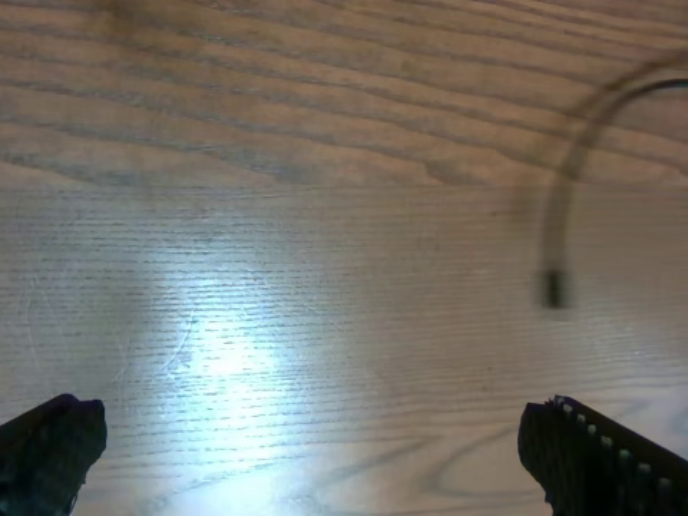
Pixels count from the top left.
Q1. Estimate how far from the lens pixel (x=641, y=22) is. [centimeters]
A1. That's 26cm.

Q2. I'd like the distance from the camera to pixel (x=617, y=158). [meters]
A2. Its depth is about 0.29m.

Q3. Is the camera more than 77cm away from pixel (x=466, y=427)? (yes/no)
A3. no

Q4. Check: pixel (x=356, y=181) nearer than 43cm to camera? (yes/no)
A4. yes

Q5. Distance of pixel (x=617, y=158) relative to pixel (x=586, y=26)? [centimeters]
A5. Straight line: 8cm.

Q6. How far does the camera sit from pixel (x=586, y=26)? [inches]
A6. Close to 10in.

